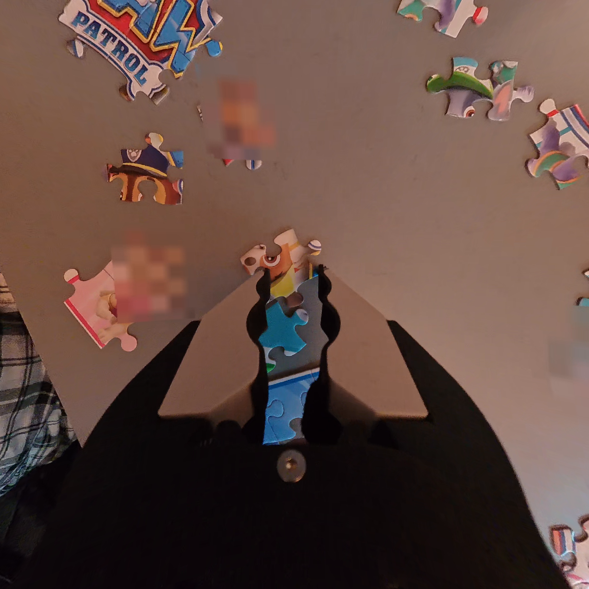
Q: Judge whether the point at (185, 153) lies more than 20 cm away from the camera.
A: No.
Q: Can you tell how far the point at (161, 60) is from the camera?
A: Roughly 15.1 cm.
Q: Depth to the point at (210, 380), please.
A: Roughly 7.0 cm.
Q: Depth of the point at (517, 308) from the viewer?
A: Roughly 15.4 cm.
Q: Please tell me the depth of the point at (93, 506) as seen from the camera.
A: Roughly 4.7 cm.
Q: distance from camera to the point at (69, 160)?
A: Roughly 15.4 cm.
Q: Any idea how far the point at (69, 160) is from the point at (517, 308)?
A: Roughly 29.4 cm.
Q: What depth would a depth sensor at the camera report for the point at (507, 74)?
A: Roughly 14.7 cm.
